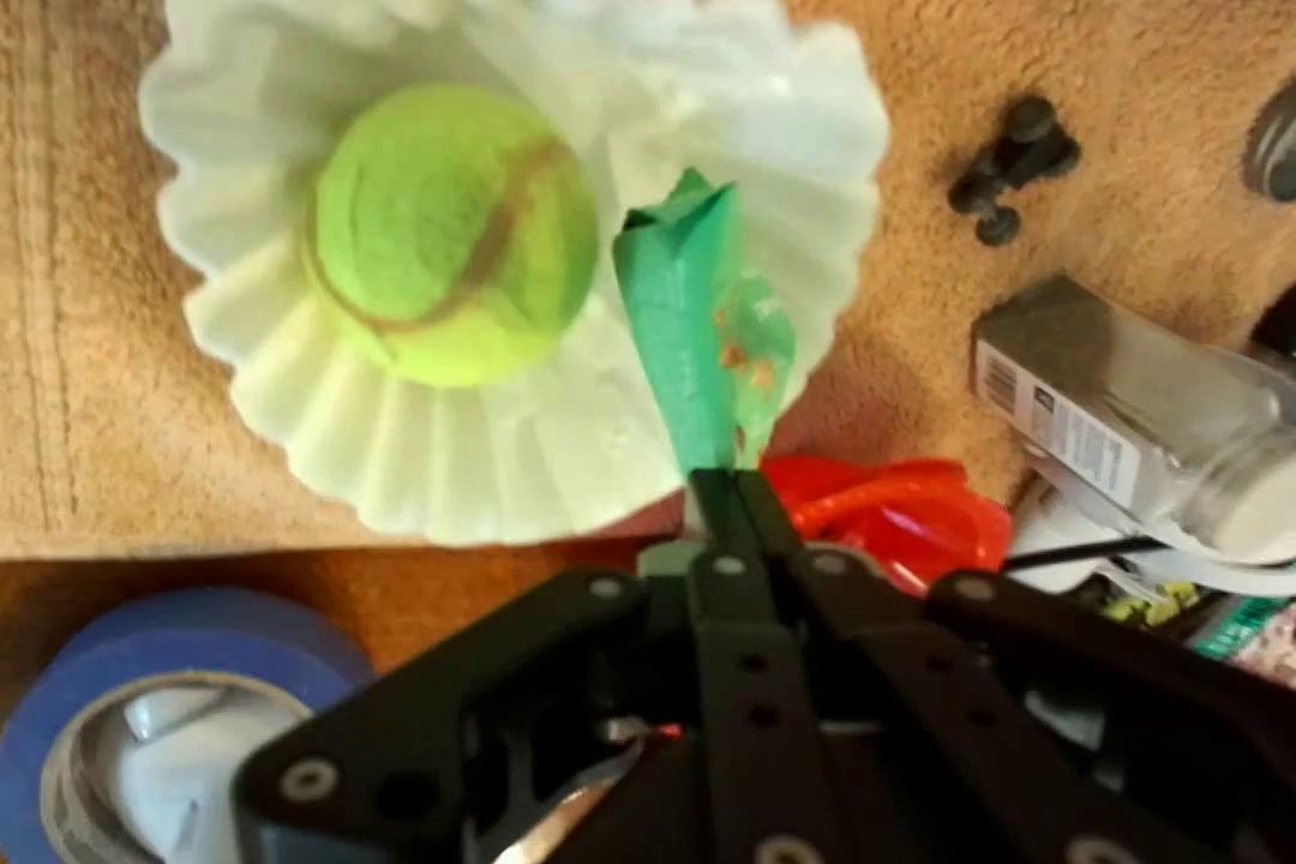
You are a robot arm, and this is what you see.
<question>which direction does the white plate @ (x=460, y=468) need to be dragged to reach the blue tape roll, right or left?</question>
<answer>left</answer>
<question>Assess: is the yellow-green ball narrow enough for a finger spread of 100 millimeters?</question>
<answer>Yes</answer>
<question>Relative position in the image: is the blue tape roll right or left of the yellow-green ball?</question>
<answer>left</answer>
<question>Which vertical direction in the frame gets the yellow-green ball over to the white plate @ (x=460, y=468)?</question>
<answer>down</answer>
